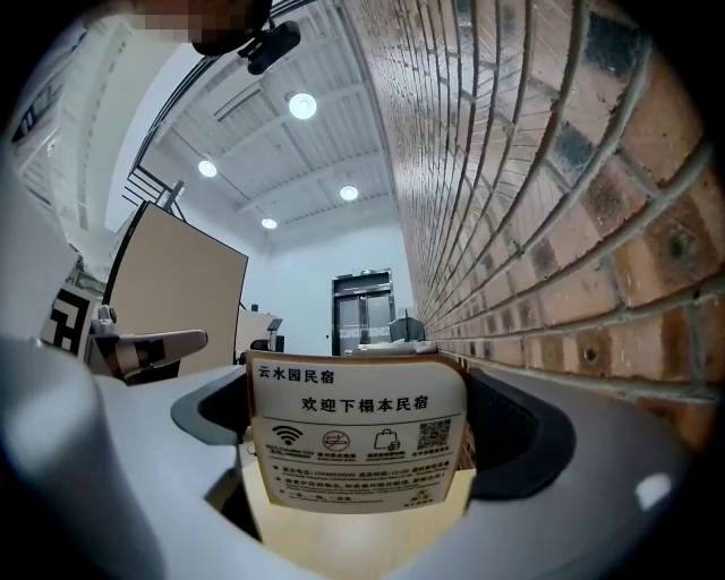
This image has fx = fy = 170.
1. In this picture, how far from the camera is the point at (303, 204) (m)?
approximately 6.01 metres
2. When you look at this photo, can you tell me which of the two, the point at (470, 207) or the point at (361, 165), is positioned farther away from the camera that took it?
the point at (361, 165)
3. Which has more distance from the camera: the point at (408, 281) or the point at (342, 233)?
the point at (342, 233)
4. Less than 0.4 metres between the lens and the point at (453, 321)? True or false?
false
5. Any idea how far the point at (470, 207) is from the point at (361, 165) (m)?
approximately 5.66 metres
